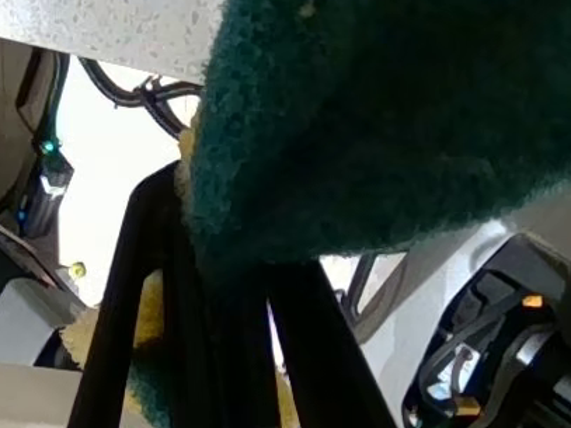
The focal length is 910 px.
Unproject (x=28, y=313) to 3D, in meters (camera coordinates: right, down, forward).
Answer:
(-0.160, 0.062, 0.539)

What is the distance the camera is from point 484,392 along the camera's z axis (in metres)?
1.092

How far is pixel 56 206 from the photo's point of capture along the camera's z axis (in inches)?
78.58

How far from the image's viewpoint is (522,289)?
40.50 inches

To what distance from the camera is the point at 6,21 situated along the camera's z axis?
462 mm

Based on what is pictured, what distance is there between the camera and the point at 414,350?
112.0 centimetres

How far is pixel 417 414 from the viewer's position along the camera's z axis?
1141 mm

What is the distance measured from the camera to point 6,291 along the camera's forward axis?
1.770 feet

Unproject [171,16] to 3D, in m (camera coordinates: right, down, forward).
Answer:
(-0.049, -0.083, 0.377)

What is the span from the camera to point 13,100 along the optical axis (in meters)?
2.028

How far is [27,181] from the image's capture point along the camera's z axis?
2031mm
